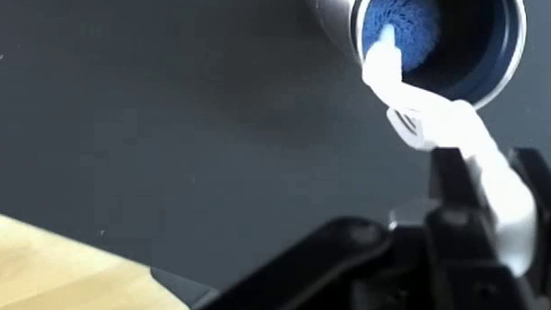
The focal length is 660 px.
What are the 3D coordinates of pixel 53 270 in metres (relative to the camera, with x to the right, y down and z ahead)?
(-0.445, 0.232, 1.439)

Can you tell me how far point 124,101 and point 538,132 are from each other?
0.361 m

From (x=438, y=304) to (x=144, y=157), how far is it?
1.599 feet

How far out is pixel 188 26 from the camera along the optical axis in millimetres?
529

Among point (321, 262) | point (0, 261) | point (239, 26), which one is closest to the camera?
point (321, 262)

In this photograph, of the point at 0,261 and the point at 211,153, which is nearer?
the point at 211,153

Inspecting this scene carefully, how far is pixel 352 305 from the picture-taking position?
118mm

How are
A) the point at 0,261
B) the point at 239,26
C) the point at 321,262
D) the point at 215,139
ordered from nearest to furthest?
the point at 321,262, the point at 239,26, the point at 215,139, the point at 0,261

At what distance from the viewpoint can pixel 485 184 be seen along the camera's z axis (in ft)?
0.469

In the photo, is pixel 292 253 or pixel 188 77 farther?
pixel 188 77

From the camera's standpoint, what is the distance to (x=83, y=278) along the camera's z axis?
1.449m

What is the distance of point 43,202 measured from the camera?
1.902ft

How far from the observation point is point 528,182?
0.470ft

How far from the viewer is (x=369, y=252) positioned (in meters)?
0.115

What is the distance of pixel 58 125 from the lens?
555mm

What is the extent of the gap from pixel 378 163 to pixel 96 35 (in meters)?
0.254

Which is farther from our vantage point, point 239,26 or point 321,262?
point 239,26

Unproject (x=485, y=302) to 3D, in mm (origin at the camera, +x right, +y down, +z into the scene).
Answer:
(30, 21, 93)

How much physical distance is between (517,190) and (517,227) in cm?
1.1

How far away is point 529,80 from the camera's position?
557 mm

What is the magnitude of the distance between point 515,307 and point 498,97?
50.3 centimetres

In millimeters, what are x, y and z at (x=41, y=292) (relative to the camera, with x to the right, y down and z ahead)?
(-472, 280, 1456)

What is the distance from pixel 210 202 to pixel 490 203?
1.513ft
